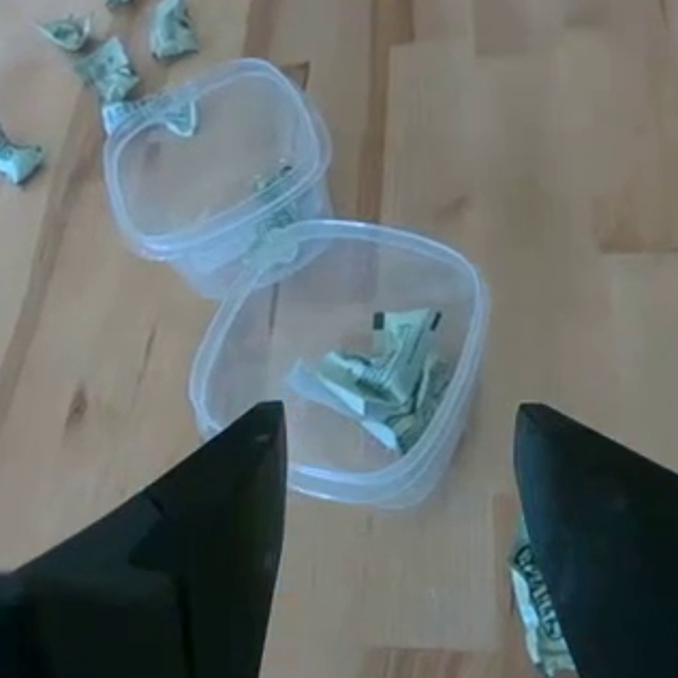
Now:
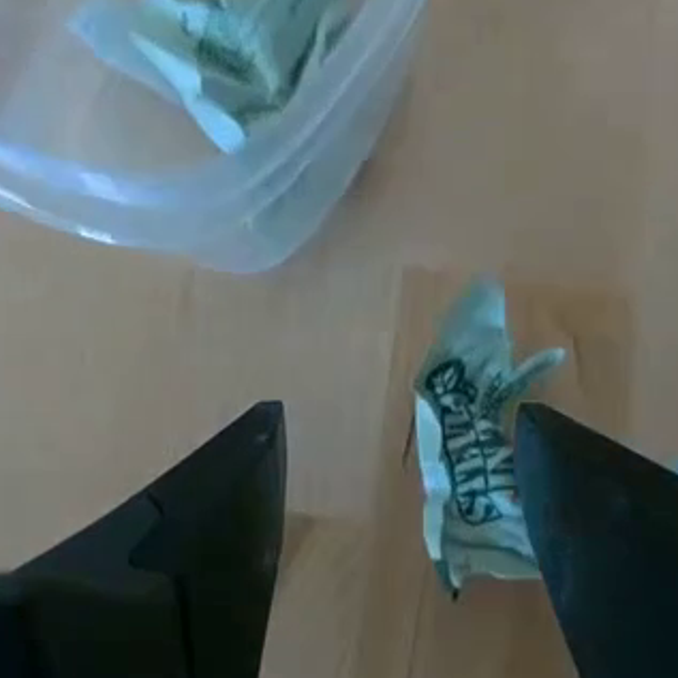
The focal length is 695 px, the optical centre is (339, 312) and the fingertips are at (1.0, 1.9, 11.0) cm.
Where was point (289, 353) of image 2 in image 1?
[434, 552]
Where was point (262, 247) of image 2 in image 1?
[413, 495]
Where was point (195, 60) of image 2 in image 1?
[358, 390]
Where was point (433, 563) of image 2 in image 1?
[536, 665]
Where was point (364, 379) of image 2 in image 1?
[481, 563]
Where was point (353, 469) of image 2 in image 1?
[484, 618]
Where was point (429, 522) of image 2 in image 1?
[530, 641]
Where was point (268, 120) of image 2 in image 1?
[403, 422]
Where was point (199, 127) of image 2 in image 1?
[368, 431]
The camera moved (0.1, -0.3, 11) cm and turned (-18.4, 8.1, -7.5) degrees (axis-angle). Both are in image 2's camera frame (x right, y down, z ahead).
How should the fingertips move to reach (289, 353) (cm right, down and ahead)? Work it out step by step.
In image 1: (434, 552)
Lens distortion: small, but the shift is too small to rely on once the turn is undone
Estimated depth ≈ 13.0 cm
Right of the camera = (x - centre x) · depth / focal length = (289 - 339) · 13.0 / 695 = -0.9 cm
Down from the camera = (y - centre y) · depth / focal length = (353 - 312) · 13.0 / 695 = 0.8 cm
From the fingertips = (right, down, depth) - fingertips = (-0.9, 0.8, 13.0) - (1.0, 1.9, 11.0) = (-1.9, -1.1, 2.0) cm
Is that point where the fingertips would close? no
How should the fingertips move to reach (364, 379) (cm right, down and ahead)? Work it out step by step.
In image 1: (481, 563)
Lens distortion: too large to triangulate
Estimated depth ≈ 12.8 cm
Right of the camera = (x - centre x) · depth / focal length = (364 - 339) · 12.8 / 695 = 0.5 cm
Down from the camera = (y - centre y) · depth / focal length = (379 - 312) · 12.8 / 695 = 1.2 cm
From the fingertips = (right, down, depth) - fingertips = (0.5, 1.2, 12.8) - (1.0, 1.9, 11.0) = (-0.5, -0.7, 1.8) cm
Is that point where the fingertips would close? no
